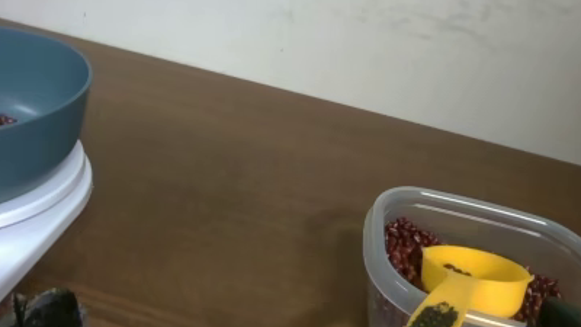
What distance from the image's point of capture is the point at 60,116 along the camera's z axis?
10.97 inches

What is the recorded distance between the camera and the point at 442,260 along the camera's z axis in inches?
12.50

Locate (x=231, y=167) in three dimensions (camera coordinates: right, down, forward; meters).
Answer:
(-0.055, 0.004, 0.452)

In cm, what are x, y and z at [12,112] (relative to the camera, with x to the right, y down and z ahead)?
(-21.4, -4.0, 37.0)

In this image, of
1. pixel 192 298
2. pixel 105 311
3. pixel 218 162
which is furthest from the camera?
pixel 218 162

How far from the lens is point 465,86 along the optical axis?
587 mm

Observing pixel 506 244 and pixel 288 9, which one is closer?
pixel 506 244

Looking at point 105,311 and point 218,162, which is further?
point 218,162

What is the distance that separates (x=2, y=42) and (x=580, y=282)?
449 mm

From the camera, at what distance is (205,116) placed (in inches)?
20.66

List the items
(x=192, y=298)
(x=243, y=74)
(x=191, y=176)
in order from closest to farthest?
(x=192, y=298), (x=191, y=176), (x=243, y=74)

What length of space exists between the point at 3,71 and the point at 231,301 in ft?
0.81

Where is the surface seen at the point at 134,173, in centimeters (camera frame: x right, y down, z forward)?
(-13.4, 0.8, 41.3)

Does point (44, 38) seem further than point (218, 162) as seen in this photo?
No

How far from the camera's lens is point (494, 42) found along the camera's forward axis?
0.55 m

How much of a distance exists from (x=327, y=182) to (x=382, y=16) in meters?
0.23

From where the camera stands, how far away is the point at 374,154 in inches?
20.72

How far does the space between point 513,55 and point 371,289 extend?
405mm

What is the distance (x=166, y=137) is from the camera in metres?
0.47

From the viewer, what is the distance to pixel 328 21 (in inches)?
22.62

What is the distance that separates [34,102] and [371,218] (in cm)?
27.2

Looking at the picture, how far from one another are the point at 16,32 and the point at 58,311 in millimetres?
337

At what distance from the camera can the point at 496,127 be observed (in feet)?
1.99
